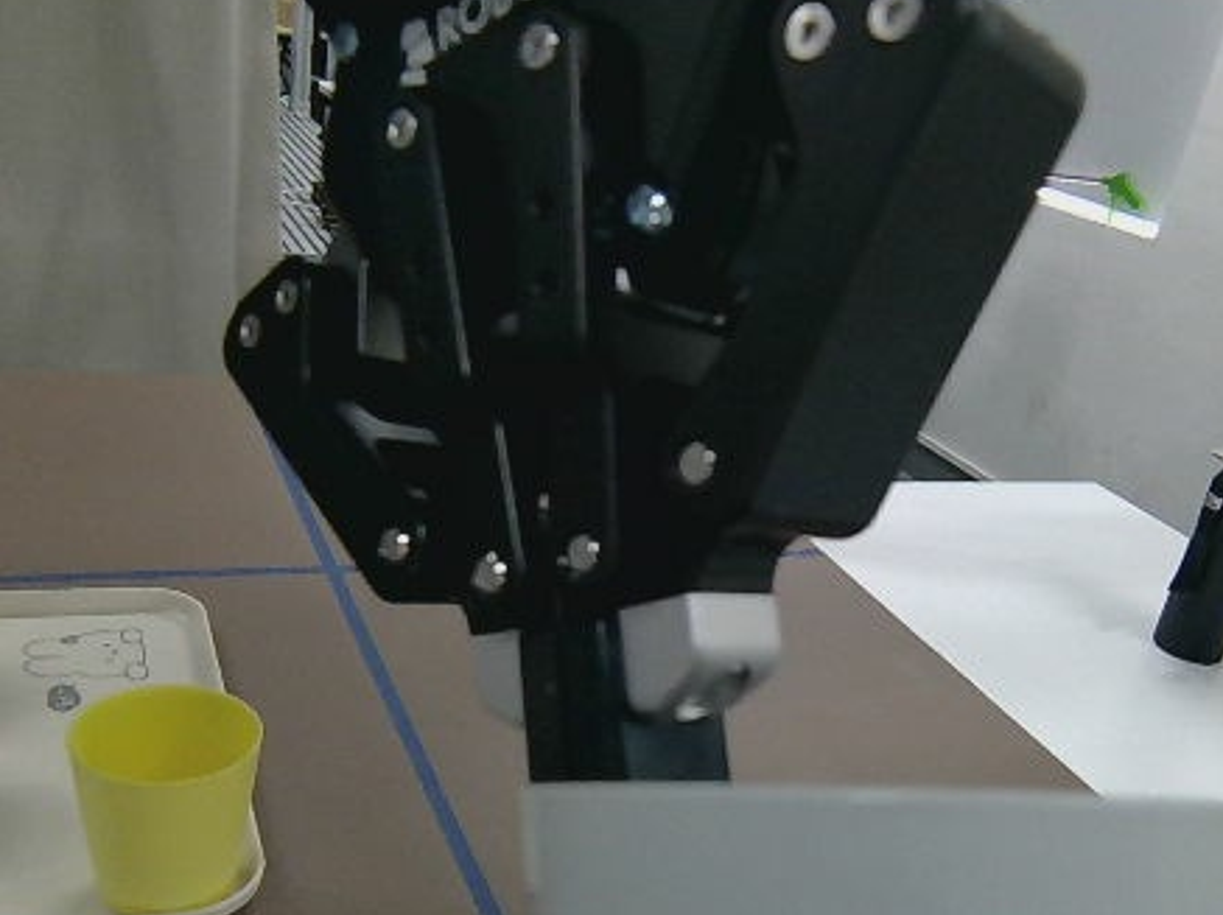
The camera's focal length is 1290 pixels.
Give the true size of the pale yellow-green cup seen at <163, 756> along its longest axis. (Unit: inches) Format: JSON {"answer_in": 3.8}
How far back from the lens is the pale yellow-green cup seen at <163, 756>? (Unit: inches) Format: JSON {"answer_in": 22.9}
